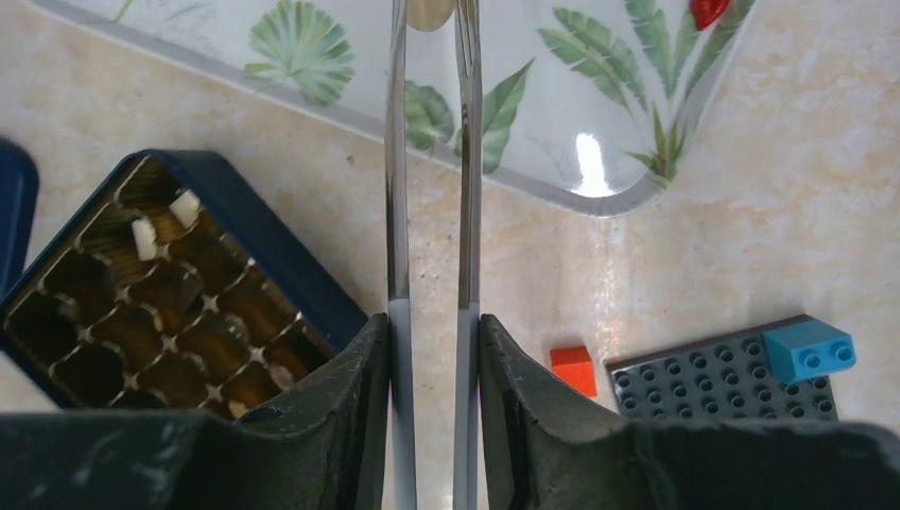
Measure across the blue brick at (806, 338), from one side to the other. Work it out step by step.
Real size: about 3.7 cm
Edge pixels: (801, 318), (817, 377)
Size in the image = sqrt((817 - 801)^2 + (377 - 318)^2) = 61 px
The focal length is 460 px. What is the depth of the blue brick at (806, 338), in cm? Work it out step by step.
Distance = focal length * real size / size in the image = 460 * 3.7 / 61 = 27.9 cm
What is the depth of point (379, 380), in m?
0.090
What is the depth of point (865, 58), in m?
0.256
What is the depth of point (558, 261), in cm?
30.1
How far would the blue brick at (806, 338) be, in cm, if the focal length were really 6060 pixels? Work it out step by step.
Distance = focal length * real size / size in the image = 6060 * 3.7 / 61 = 367.6 cm
